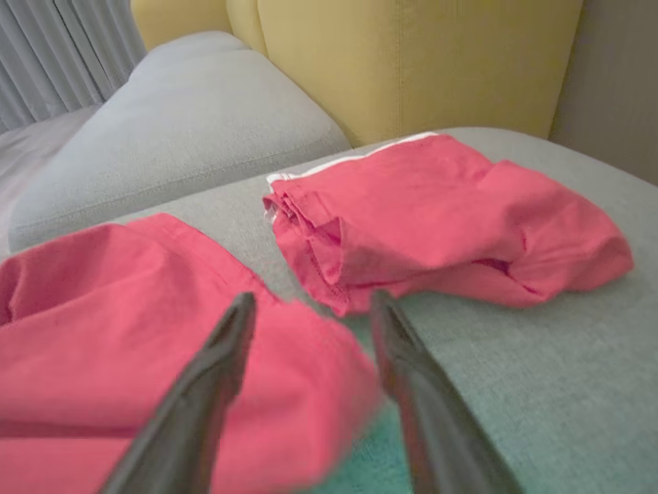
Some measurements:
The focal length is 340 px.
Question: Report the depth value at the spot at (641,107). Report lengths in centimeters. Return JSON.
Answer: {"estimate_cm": 48}

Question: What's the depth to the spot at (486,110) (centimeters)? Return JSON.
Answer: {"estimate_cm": 53}

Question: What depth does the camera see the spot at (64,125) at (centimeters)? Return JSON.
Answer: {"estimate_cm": 249}

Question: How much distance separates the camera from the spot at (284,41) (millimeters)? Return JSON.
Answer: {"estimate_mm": 989}

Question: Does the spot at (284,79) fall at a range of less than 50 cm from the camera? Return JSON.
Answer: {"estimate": false}

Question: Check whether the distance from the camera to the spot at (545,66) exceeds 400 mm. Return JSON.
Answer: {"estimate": true}

